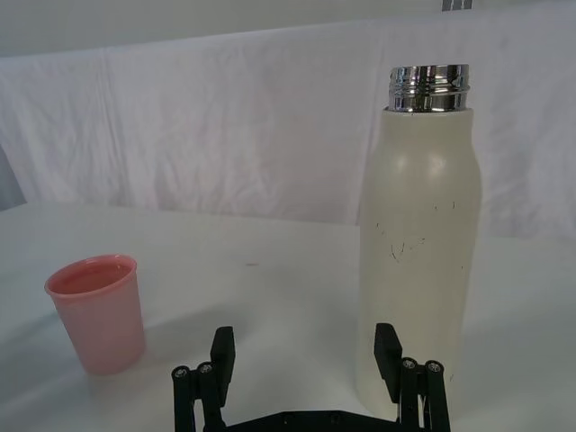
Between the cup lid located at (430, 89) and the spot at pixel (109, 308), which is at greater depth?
spot at pixel (109, 308)
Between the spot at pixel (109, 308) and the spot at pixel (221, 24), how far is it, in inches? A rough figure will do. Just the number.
31
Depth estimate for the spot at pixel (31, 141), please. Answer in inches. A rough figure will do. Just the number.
33
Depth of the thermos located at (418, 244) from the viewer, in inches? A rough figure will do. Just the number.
8
